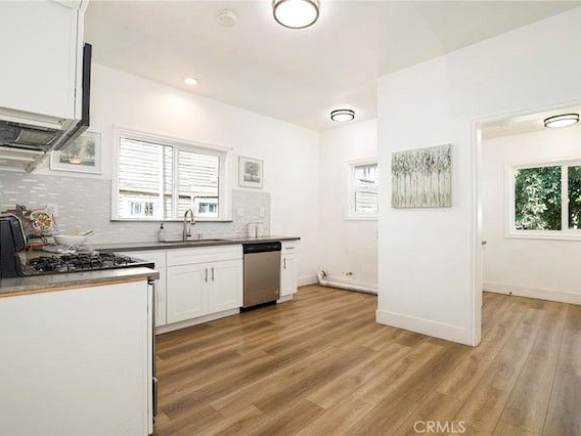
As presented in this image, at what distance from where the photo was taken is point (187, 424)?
181 centimetres

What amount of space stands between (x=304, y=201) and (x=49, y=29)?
4458mm

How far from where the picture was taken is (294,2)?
2.21 meters

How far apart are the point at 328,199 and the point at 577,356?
391cm

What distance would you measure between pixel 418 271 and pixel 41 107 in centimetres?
324

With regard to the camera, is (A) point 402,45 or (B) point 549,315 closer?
(A) point 402,45

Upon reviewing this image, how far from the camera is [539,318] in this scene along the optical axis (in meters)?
3.71

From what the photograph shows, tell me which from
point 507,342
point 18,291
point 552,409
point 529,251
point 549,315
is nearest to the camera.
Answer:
point 18,291

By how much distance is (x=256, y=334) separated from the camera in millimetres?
3220

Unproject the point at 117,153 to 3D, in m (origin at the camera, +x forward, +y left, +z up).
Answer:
(3.49, 1.90, 0.71)

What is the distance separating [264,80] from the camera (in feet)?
12.1

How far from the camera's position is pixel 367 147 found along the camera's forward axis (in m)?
5.19

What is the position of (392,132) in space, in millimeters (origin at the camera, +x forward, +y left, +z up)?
(3491, -1154, 965)

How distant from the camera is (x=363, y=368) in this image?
8.08 feet

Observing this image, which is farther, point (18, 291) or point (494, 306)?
point (494, 306)

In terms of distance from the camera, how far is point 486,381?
2.25 metres

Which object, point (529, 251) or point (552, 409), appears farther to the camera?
point (529, 251)

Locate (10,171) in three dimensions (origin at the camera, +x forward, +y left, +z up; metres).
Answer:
(2.88, 2.50, 0.42)

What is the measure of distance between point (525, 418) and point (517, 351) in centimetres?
114

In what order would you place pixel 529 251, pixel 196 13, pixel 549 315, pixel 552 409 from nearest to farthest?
pixel 552 409 → pixel 196 13 → pixel 549 315 → pixel 529 251

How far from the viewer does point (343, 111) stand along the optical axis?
4.56 m

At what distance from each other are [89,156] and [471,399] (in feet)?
13.1

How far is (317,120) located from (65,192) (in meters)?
3.63
